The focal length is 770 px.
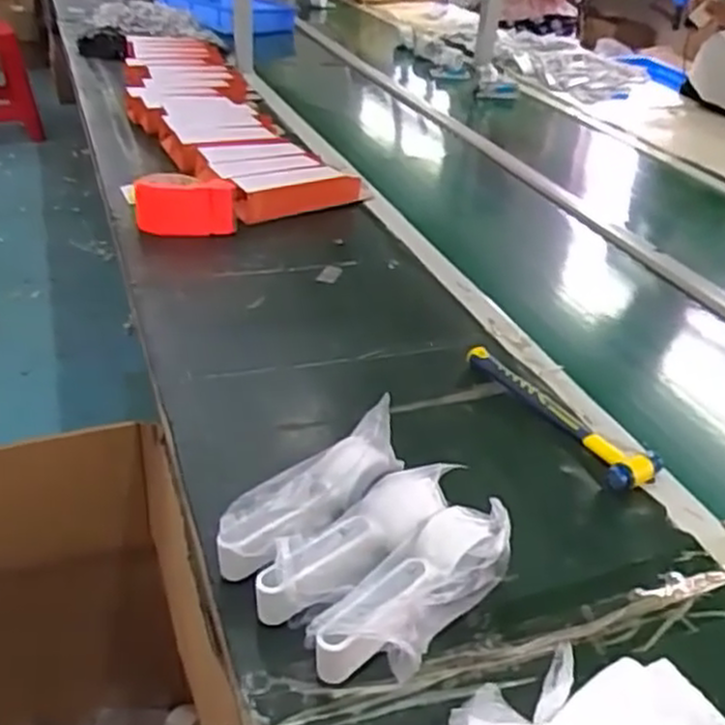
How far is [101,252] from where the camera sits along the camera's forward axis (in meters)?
2.73

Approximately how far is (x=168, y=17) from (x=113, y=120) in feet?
2.84

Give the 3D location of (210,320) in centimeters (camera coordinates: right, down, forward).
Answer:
(-18.4, -5.1, 93.2)

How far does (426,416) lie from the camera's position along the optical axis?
0.80 metres

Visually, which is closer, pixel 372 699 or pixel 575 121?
pixel 372 699

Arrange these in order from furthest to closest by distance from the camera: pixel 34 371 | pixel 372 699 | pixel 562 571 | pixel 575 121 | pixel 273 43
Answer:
pixel 273 43
pixel 34 371
pixel 575 121
pixel 562 571
pixel 372 699

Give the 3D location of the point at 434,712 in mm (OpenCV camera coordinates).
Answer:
(48, 232, 511)

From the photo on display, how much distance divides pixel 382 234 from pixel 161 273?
363 millimetres

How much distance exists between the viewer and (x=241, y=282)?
3.322ft

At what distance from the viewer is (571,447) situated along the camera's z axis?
754mm

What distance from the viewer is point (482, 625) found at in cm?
58.1

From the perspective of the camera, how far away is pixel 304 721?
50.4 centimetres

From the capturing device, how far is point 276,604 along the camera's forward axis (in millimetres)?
570

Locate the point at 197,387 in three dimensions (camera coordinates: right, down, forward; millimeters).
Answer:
(-175, 26, 820)

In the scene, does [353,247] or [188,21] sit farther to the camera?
[188,21]

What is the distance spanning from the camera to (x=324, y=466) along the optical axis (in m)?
0.63

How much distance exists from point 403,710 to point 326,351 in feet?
1.49

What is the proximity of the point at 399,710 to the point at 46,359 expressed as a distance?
1.89 m

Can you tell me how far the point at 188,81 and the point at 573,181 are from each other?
971mm

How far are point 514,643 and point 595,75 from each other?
1795 millimetres

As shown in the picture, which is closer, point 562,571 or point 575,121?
point 562,571

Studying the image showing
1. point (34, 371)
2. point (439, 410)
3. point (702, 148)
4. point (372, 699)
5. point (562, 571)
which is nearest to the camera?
point (372, 699)

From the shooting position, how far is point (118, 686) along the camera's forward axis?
3.733 ft
